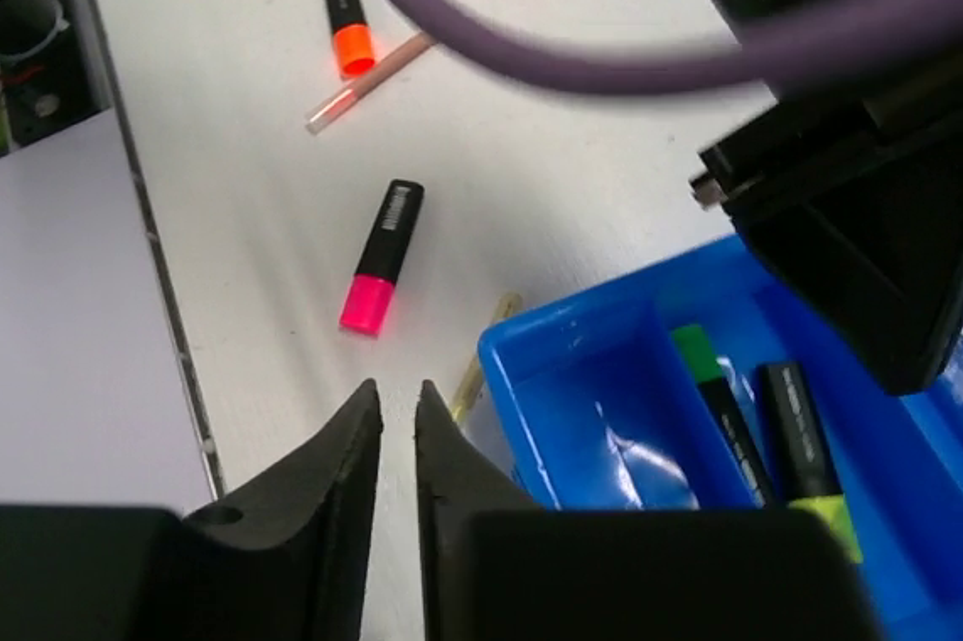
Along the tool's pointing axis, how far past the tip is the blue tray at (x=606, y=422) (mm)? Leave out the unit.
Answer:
109
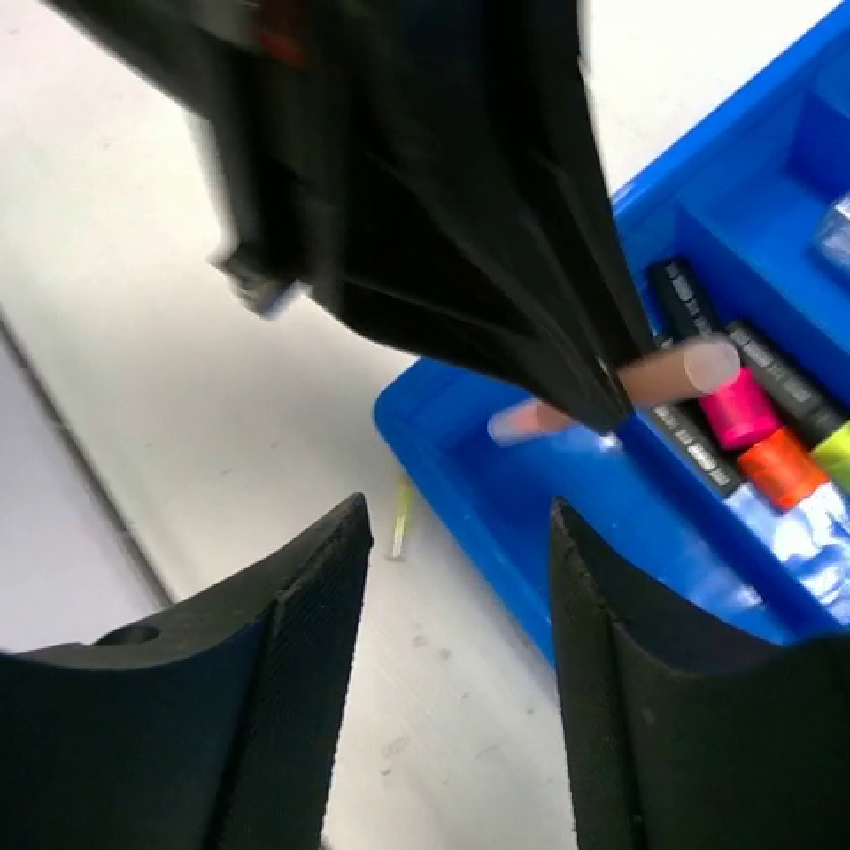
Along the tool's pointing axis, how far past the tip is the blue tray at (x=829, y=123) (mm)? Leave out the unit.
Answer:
238
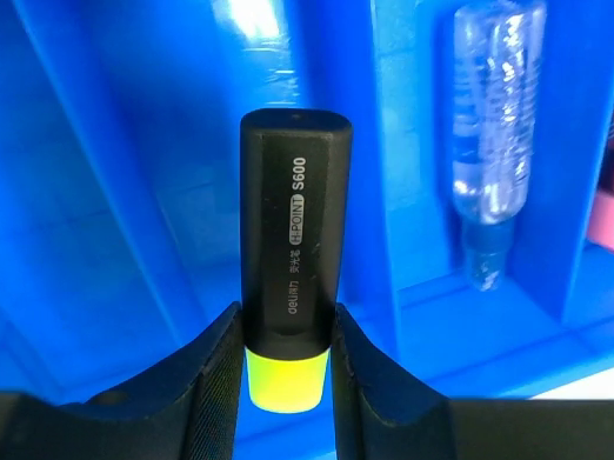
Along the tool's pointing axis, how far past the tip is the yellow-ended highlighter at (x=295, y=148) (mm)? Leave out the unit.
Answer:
7
